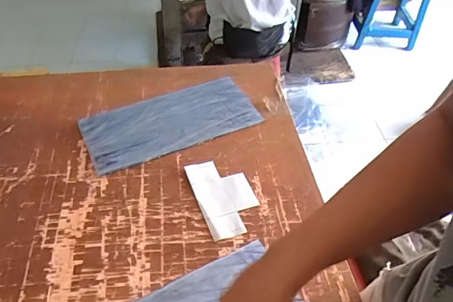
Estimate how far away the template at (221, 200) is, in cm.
70.3
